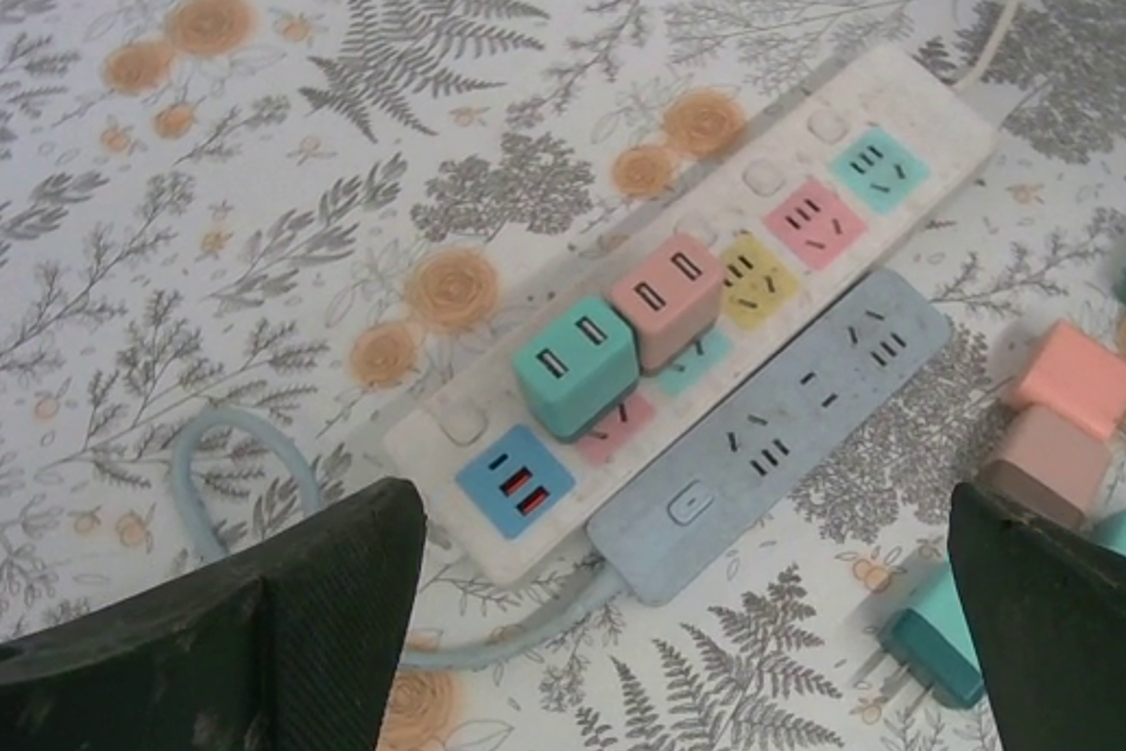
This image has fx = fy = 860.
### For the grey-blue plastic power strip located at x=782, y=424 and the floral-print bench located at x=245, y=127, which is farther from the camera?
The floral-print bench

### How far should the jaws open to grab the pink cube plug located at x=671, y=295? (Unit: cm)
4.0 cm

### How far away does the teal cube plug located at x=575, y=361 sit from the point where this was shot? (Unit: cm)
29.6 cm

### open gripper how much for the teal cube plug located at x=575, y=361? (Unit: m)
0.045 m

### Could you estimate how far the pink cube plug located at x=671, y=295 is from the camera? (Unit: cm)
30.7 cm

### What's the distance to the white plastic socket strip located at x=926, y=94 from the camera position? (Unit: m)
0.398 m

